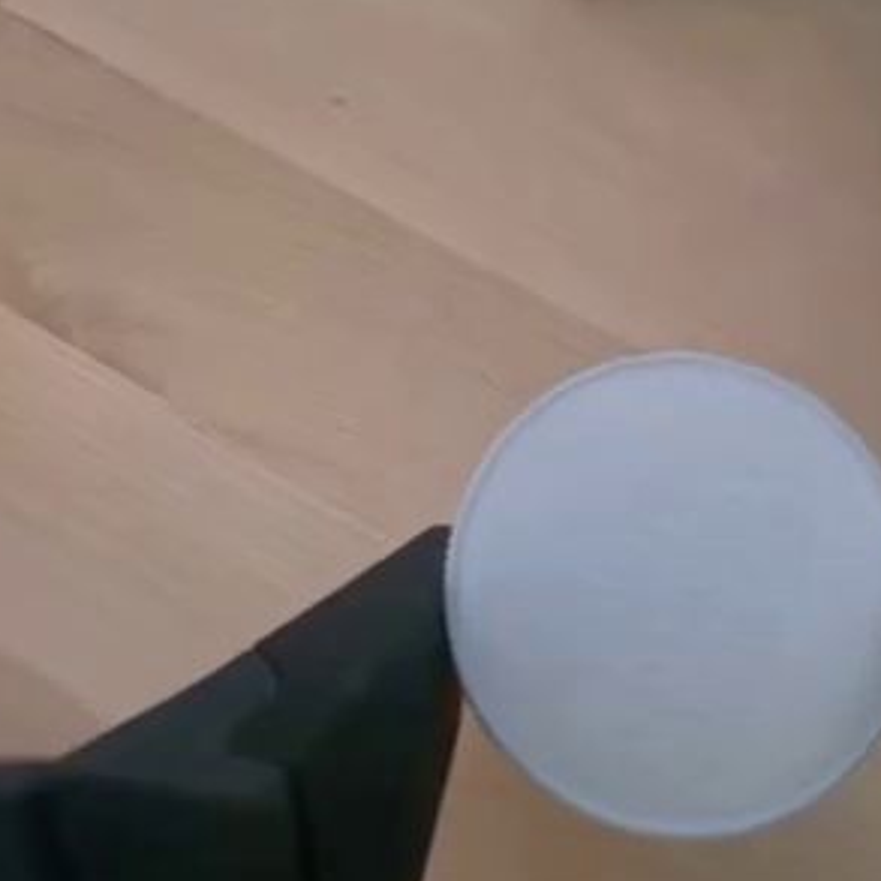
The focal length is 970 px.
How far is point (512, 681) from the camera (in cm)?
8.5
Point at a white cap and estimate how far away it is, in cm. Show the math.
Location: (681, 572)
Edge pixels: (681, 356), (681, 834)
Apparent size = 834 - 356 = 478 px
Physical size: about 4.4 cm
Depth = focal length * physical size / apparent size = 970 * 4.4 / 478 = 8.9 cm
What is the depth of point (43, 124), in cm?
17.7
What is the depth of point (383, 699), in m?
0.073
